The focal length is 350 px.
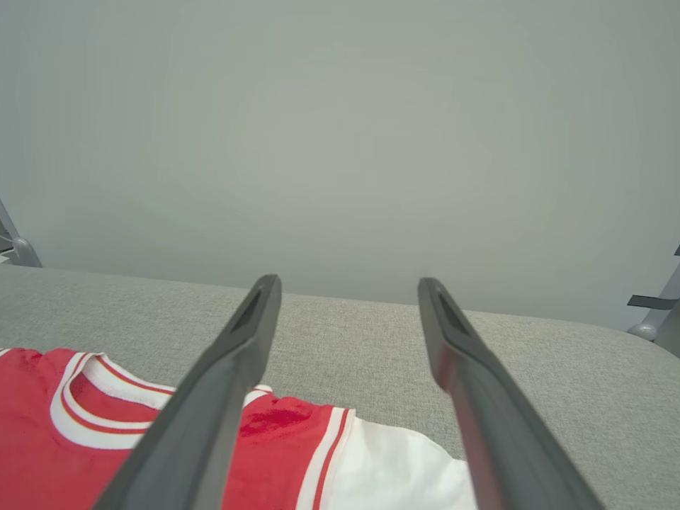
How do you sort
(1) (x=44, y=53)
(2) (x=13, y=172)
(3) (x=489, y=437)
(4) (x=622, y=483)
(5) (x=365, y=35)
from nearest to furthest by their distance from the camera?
(3) (x=489, y=437) < (4) (x=622, y=483) < (5) (x=365, y=35) < (1) (x=44, y=53) < (2) (x=13, y=172)

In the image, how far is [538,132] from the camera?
41.2 centimetres

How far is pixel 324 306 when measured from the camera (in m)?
0.378

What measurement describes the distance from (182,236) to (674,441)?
26.04 inches

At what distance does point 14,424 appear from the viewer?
0.223 meters

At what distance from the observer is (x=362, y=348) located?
315mm

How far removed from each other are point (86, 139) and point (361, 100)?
0.450 metres

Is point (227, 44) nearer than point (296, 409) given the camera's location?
No

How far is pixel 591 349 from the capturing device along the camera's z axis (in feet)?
1.087

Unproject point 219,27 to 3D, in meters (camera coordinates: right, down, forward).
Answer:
(-0.148, -0.279, 0.418)

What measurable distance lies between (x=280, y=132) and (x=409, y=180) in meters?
0.189

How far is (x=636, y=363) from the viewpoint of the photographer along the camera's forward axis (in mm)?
318

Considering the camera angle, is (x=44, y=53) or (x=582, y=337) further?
(x=44, y=53)

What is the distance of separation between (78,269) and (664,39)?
995 millimetres

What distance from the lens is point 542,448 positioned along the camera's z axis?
5.9 centimetres

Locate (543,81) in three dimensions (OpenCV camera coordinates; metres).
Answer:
(0.227, -0.193, 0.383)

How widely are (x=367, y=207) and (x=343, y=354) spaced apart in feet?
0.842

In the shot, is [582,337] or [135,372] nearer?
[135,372]

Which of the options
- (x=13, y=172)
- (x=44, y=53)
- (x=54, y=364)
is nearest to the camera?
(x=54, y=364)

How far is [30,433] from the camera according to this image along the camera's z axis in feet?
0.719

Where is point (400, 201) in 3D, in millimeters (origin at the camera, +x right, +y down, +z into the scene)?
(86, -75, 494)

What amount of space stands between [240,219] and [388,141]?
0.878 feet

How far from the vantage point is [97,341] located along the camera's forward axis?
30.7 cm
